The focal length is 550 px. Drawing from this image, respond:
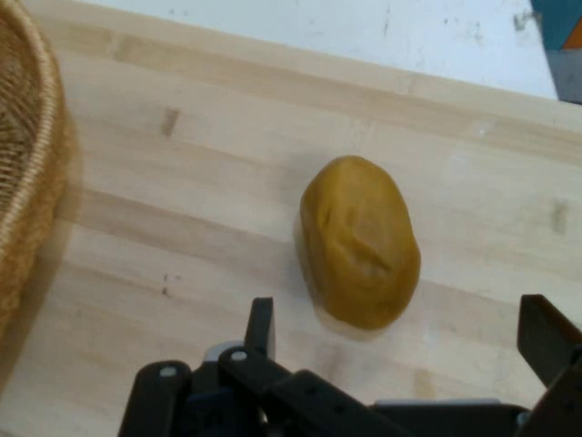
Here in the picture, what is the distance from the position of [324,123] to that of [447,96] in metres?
0.08

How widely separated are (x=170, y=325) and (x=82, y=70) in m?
0.20

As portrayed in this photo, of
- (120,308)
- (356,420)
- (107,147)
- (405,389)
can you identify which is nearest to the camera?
(356,420)

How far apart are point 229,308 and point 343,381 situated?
75 millimetres

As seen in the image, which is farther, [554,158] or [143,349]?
[554,158]

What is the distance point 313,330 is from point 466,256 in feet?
0.32

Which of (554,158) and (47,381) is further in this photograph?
(554,158)

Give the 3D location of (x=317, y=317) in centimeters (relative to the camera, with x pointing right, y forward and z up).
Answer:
(1.5, 31.0, -5.6)

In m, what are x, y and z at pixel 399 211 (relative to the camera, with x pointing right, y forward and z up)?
(0.054, 0.277, 0.003)

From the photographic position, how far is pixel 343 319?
0.29m

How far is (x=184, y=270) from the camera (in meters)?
0.33

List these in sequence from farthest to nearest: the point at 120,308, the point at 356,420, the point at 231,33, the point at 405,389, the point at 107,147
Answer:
the point at 231,33, the point at 107,147, the point at 120,308, the point at 405,389, the point at 356,420

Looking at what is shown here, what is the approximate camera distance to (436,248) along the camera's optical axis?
12.68 inches

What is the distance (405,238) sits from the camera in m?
0.27

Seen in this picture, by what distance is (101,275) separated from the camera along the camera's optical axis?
1.072 feet

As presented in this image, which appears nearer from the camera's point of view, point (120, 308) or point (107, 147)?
point (120, 308)

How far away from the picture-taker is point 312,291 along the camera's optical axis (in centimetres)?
31.6

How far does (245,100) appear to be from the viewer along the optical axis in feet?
1.22

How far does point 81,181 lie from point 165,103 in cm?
7.6

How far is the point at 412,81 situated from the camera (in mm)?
370

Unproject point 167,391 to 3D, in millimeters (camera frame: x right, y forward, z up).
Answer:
(-25, 114, -36)

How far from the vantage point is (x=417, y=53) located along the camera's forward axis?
15.29 inches

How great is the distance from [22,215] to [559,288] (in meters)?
0.28
